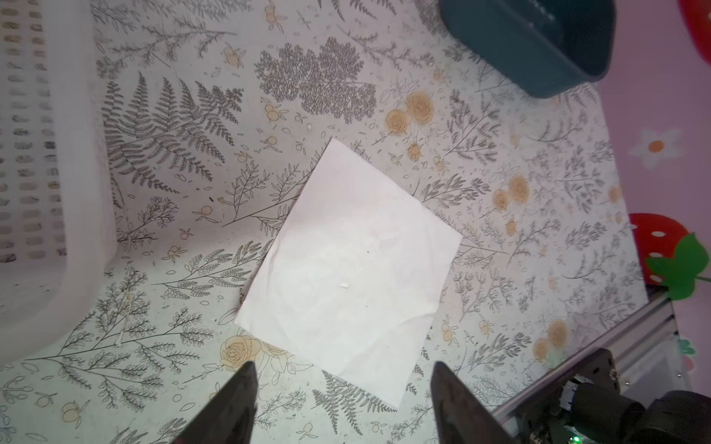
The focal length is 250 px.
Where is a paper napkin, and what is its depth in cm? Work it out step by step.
Position in the image: (354, 261)
Edge pixels: (314, 365), (403, 190)
Span in the image = √((403 − 314)² + (365 − 190)²) = 196 px
Real span ≈ 20.0 cm
Depth = focal length × real span ÷ span in the image = 250 × 20.0 ÷ 196 = 25.5 cm
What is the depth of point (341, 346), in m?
0.253
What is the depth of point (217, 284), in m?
0.224
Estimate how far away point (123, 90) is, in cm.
21.1
